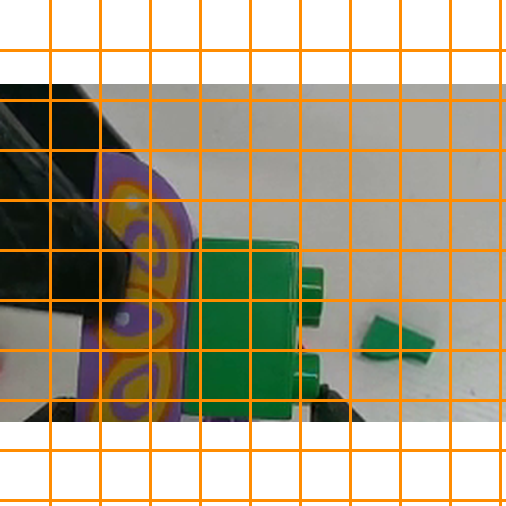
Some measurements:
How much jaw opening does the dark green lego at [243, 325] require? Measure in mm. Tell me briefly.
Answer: Close to 19 millimetres.
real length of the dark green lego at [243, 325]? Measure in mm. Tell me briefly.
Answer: Approximately 31 millimetres.
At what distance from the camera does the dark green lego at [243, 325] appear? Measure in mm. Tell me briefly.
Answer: Maybe 139 millimetres.
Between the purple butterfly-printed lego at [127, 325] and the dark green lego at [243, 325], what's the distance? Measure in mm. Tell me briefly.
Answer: They're about 20 millimetres apart.
